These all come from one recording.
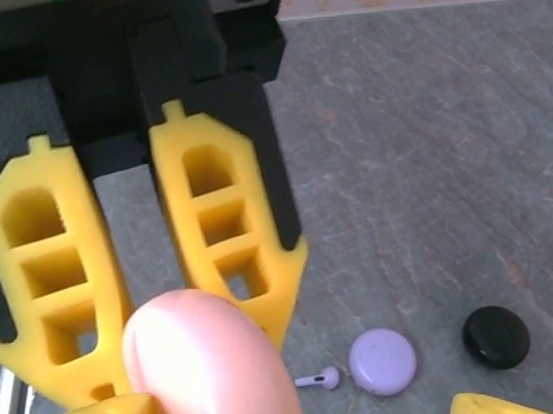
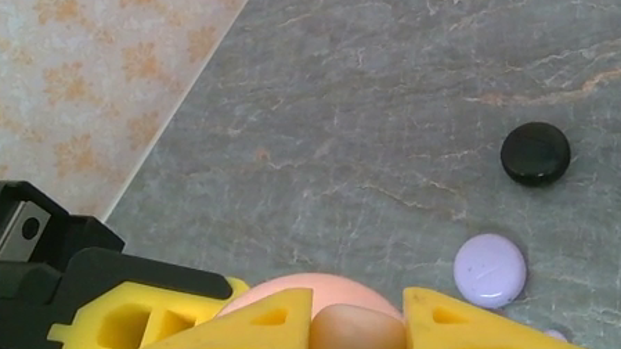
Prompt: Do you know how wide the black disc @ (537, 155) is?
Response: 49 millimetres.

